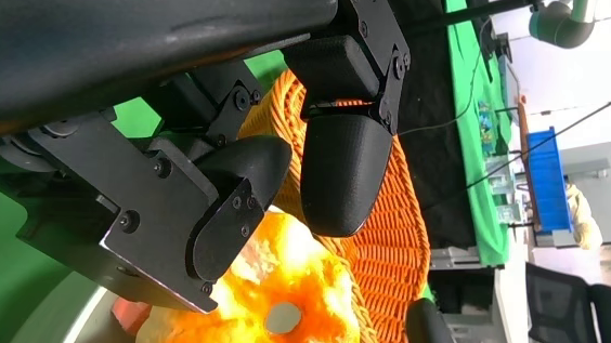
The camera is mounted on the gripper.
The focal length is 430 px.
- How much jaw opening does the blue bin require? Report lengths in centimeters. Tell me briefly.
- My estimate is 7.2 cm.
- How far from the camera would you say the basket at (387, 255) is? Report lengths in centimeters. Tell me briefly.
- Approximately 51.0 cm.
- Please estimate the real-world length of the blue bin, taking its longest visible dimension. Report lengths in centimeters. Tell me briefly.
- around 26.1 cm
